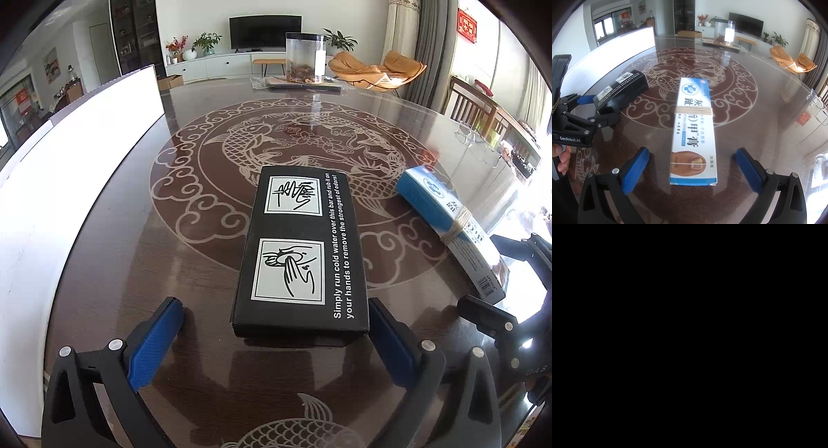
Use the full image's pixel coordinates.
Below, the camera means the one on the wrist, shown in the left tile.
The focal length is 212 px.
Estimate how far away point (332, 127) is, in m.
0.230
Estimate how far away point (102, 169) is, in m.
0.174
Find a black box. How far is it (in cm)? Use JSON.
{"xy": [299, 248], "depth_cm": 9.4}
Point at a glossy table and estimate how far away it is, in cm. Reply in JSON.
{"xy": [172, 275], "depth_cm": 12.4}
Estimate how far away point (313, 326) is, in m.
0.075
